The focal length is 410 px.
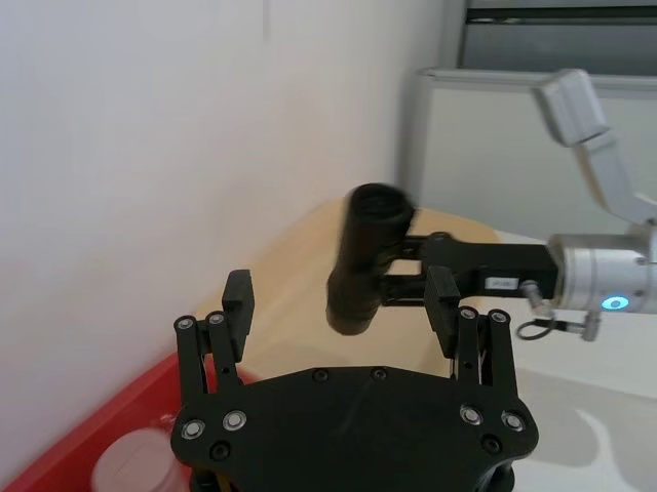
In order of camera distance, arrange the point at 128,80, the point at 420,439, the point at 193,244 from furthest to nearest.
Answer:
1. the point at 193,244
2. the point at 128,80
3. the point at 420,439

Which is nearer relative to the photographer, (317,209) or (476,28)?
(317,209)

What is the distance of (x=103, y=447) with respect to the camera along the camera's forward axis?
0.308 m

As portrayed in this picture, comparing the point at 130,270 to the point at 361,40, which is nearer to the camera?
the point at 130,270

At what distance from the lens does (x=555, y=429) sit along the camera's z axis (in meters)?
0.390

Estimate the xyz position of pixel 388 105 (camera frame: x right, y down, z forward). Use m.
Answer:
(0.119, -0.279, 0.787)

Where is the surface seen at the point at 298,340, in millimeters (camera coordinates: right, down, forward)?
(-36, 115, 498)

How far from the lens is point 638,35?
88.1 cm

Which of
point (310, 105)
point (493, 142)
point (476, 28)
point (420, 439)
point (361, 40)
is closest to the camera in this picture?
point (420, 439)

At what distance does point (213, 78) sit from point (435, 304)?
1.012 feet

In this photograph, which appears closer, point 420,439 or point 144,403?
point 420,439

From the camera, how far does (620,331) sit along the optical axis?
0.516 metres

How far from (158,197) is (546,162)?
0.785 meters

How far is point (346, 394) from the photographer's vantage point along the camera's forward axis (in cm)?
11.0

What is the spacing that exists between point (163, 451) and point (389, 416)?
22.5 cm

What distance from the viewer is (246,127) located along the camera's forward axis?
0.428 m

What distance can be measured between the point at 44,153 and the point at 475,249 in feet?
0.990

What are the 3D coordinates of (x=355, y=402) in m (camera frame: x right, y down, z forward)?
(0.008, 0.041, 0.107)

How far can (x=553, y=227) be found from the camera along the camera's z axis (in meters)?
0.869

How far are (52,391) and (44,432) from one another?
3.1cm

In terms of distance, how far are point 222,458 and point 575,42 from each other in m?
1.161

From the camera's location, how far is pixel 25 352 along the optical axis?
0.269 m

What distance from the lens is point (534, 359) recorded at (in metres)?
0.471
